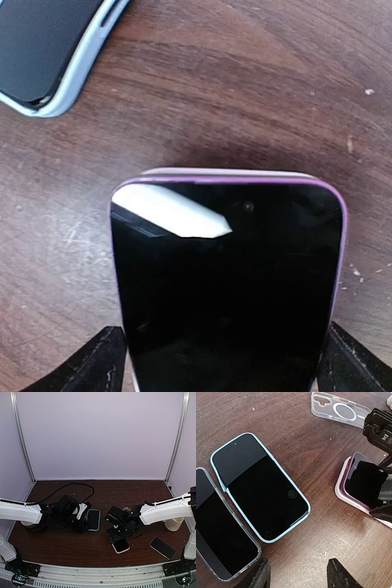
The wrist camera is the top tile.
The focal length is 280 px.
What's the depth of the black phone at pixel column 226, row 286 in this frame? No need to be exact. Answer: Around 83 millimetres
Tell which is farther away: the point at column 141, row 78 or the point at column 282, row 194. Answer: The point at column 141, row 78
How far back from the lens is the point at column 182, row 171? No need to be exact. Answer: Around 99 millimetres
